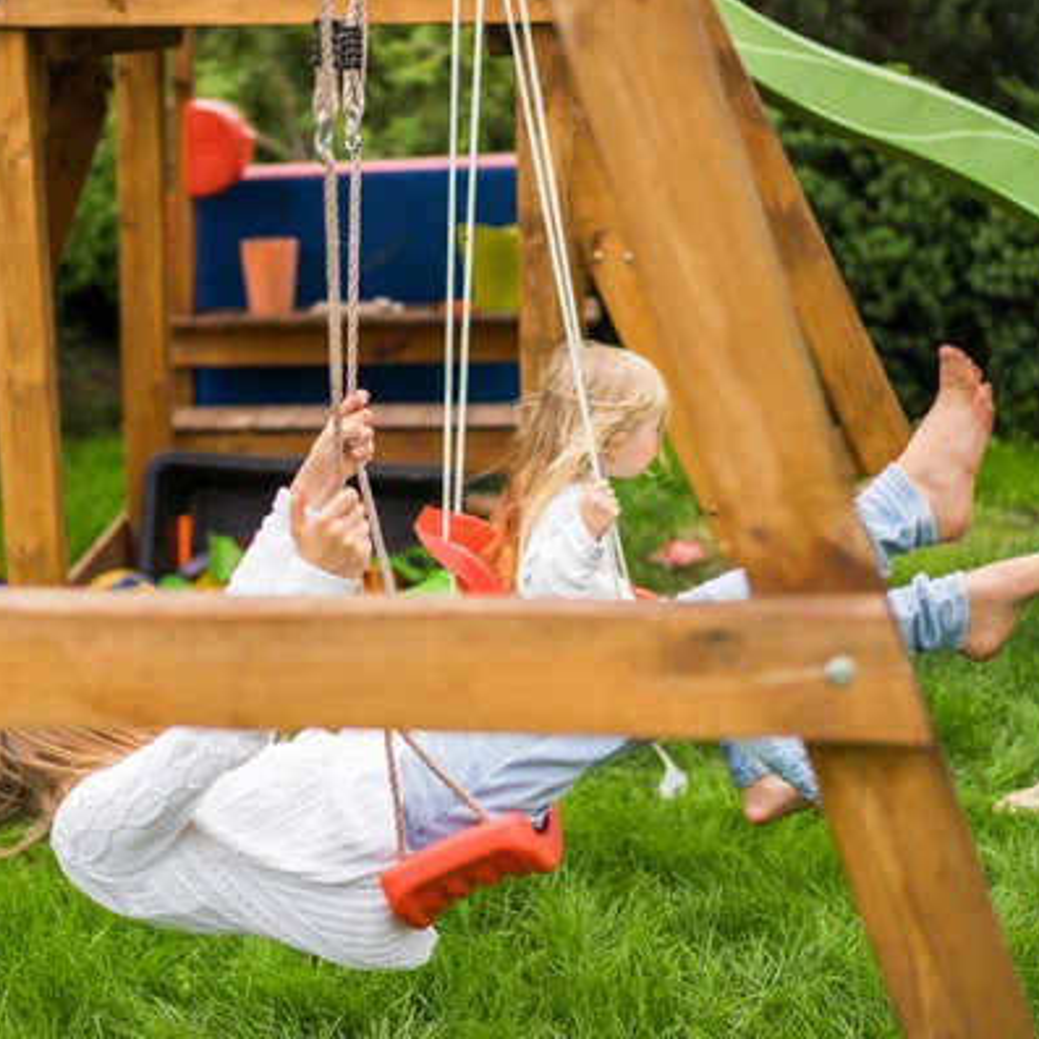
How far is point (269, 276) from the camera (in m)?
5.840
